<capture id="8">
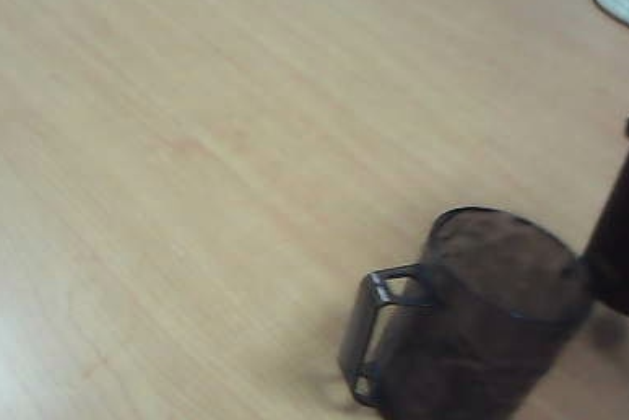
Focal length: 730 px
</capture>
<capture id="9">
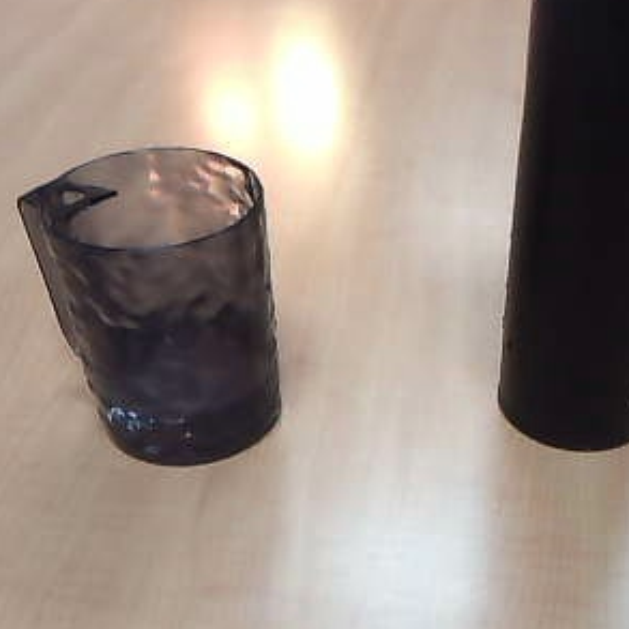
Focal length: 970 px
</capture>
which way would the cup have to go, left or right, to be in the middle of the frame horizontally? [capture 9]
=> right
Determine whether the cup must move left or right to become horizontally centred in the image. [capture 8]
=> left
